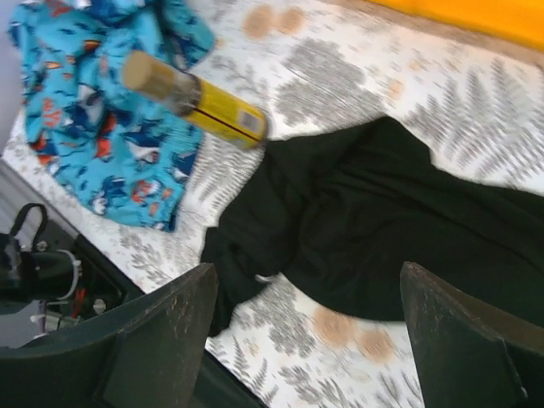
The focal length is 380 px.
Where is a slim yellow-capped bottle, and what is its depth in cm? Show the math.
Location: (215, 111)
Opposite edges: (185, 118), (204, 81)
Span in the image = sqrt((204 - 185)^2 + (118 - 81)^2) = 42 px
Real span ≈ 3.4 cm
Distance from the camera = focal length * real span / span in the image = 380 * 3.4 / 42 = 30.8 cm
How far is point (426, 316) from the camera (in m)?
0.12
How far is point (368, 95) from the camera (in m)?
0.35
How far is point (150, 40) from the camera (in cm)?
38.7
